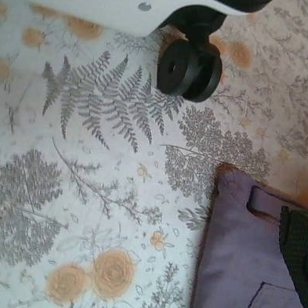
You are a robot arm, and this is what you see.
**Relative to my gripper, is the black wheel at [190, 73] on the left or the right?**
Right

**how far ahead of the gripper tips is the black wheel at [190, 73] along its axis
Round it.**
Approximately 20 cm

